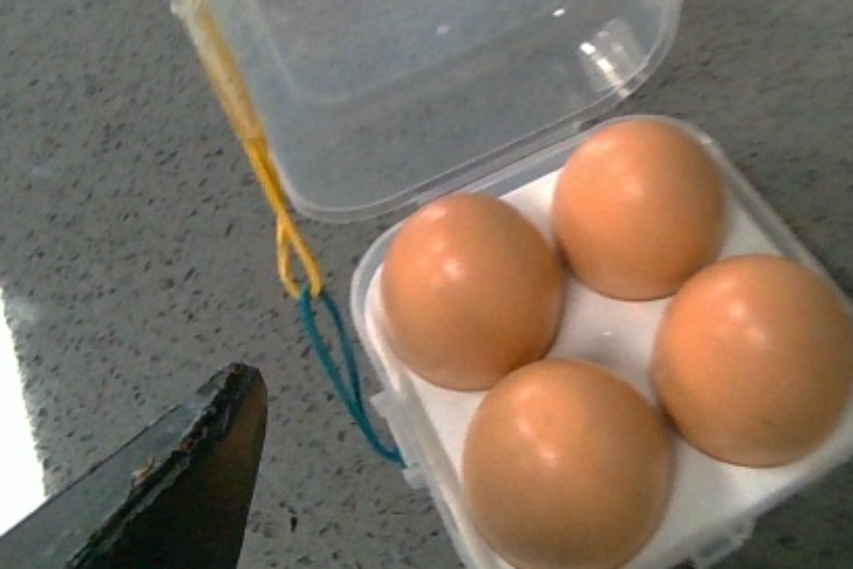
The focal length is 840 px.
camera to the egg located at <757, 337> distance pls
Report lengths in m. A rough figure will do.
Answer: Around 0.16 m
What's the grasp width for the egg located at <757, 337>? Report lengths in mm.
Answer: Around 39 mm
